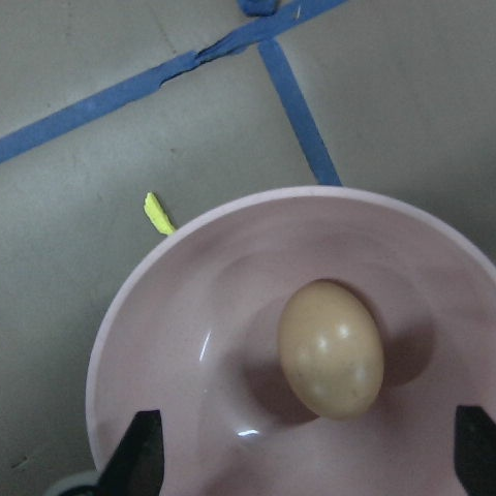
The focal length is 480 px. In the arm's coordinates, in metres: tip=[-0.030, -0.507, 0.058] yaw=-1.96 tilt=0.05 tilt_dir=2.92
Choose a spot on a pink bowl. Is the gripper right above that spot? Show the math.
Pink bowl: at (186, 346)
Going straight down, the gripper lands at: (298, 382)
Error right in the image ~ -0.047 m
Error up in the image ~ 0.009 m
Image right, in the arm's axes = (cos(yaw), sin(yaw)) = (cos(-1.96), sin(-1.96)) = (-0.379, -0.925)
Image up, in the arm's axes = (-sin(yaw), cos(yaw)) = (0.925, -0.379)
Move = error right * image right + error up * image up = -0.047 * (-0.379, -0.925) + 0.009 * (0.925, -0.379) = (0.026, 0.040) m
Goal = tip + move = (-0.030, -0.507) + (0.026, 0.040) = (-0.004, -0.467) m
Distance to move = sqrt(0.026**2 + 0.040**2) = 0.048 m
Lined up (within 0.02 m)? 0.048 >= 0.02, so no
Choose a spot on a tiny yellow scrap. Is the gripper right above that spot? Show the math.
Tiny yellow scrap: at (154, 211)
Going straight down, the gripper lands at: (298, 382)
Error right in the image ~ -0.061 m
Error up in the image ~ 0.067 m
Image right, in the arm's axes = (cos(yaw), sin(yaw)) = (cos(-1.96), sin(-1.96)) = (-0.379, -0.925)
Image up, in the arm's axes = (-sin(yaw), cos(yaw)) = (0.925, -0.379)
Move = error right * image right + error up * image up = -0.061 * (-0.379, -0.925) + 0.067 * (0.925, -0.379) = (0.085, 0.031) m
Goal = tip + move = (-0.030, -0.507) + (0.085, 0.031) = (0.055, -0.476) m
Distance to move = sqrt(0.085**2 + 0.031**2) = 0.090 m
Lined up (within 0.02 m)? 0.090 >= 0.02, so no
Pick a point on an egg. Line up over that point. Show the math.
Egg: at (329, 338)
Going straight down, the gripper lands at: (298, 382)
Error right in the image ~ 0.012 m
Error up in the image ~ 0.018 m
Image right, in the arm's axes = (cos(yaw), sin(yaw)) = (cos(-1.96), sin(-1.96)) = (-0.379, -0.925)
Image up, in the arm's axes = (-sin(yaw), cos(yaw)) = (0.925, -0.379)
Move = error right * image right + error up * image up = 0.012 * (-0.379, -0.925) + 0.018 * (0.925, -0.379) = (0.012, -0.018) m
Goal = tip + move = (-0.030, -0.507) + (0.012, -0.018) = (-0.018, -0.525) m
Distance to move = sqrt(0.012**2 + (-0.018)**2) = 0.022 m
Lined up to begin with (within 0.02 m)? 0.022 >= 0.02, so no
